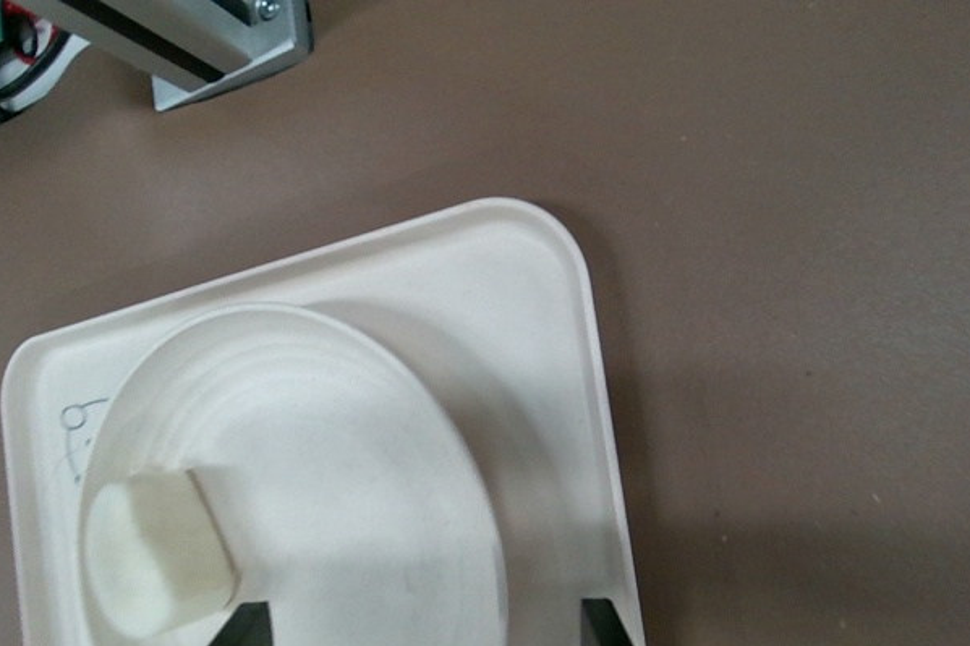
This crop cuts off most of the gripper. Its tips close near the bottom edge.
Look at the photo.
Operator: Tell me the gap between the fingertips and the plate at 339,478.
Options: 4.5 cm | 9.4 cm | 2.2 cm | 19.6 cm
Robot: 9.4 cm
